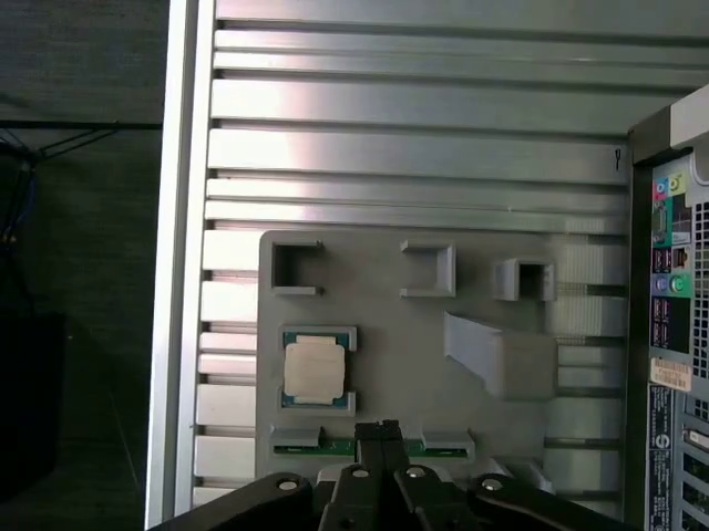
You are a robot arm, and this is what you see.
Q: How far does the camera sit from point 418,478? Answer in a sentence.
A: The depth of point 418,478 is 0.109m.
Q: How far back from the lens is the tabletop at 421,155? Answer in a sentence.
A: The tabletop at 421,155 sits 0.343m from the camera.
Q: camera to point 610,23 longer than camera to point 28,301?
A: nope
